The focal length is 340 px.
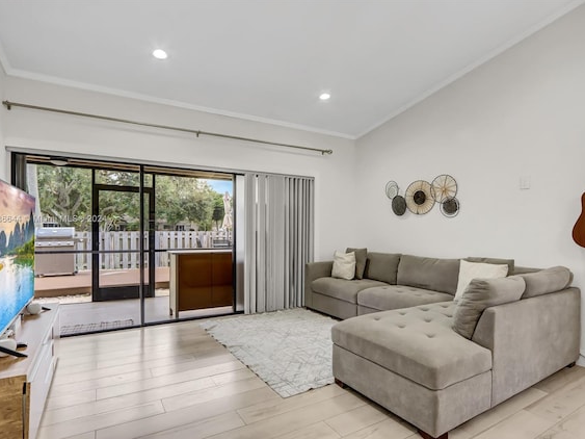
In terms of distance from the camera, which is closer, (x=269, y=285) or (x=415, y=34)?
(x=415, y=34)

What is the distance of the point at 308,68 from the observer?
11.8 ft

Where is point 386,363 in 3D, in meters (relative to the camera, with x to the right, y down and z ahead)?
(0.58, 0.89, 2.09)

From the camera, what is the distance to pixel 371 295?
3790 millimetres

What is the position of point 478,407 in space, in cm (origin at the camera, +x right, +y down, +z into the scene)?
(110, 110, 198)

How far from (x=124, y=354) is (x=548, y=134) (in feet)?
14.5

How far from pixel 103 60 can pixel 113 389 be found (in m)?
2.83

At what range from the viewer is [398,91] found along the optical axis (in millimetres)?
4202

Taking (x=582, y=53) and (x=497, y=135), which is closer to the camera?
(x=582, y=53)

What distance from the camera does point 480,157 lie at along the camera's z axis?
12.2ft

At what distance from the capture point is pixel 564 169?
2984 mm

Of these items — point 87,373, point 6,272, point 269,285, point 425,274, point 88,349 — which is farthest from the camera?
point 269,285

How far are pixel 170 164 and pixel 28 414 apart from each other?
116 inches

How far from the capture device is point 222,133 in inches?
175

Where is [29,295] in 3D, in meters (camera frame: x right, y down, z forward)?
(-1.94, 0.57, 2.63)

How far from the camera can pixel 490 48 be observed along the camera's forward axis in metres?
3.46

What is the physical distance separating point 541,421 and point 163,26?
3910 millimetres

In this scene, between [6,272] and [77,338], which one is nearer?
[6,272]

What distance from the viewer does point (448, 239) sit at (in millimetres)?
4065

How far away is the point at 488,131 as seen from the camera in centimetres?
364

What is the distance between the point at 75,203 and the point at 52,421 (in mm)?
2588

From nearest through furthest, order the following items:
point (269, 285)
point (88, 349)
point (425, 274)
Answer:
point (88, 349) → point (425, 274) → point (269, 285)

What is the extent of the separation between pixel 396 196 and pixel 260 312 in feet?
8.11
